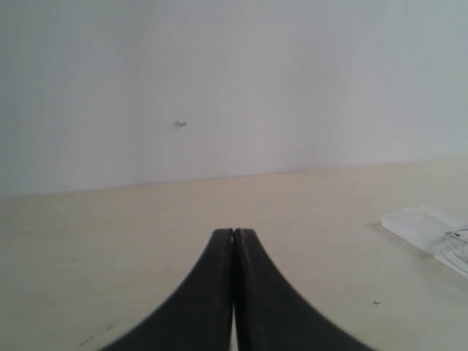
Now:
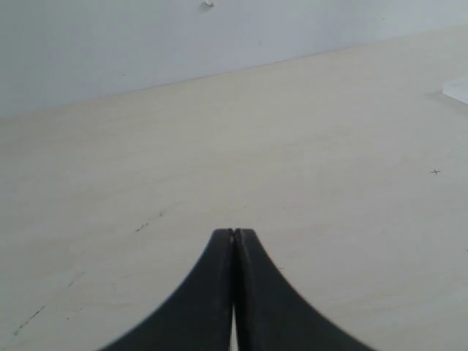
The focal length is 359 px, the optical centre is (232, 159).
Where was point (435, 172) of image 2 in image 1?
[374, 303]
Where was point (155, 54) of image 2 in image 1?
[126, 158]
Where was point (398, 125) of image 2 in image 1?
[342, 252]
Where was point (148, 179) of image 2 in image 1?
[100, 287]
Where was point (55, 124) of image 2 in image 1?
[11, 216]
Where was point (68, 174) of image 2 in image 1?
[15, 274]
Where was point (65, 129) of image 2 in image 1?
[21, 223]
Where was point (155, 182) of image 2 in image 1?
[106, 291]
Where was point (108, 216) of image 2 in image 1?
[51, 327]
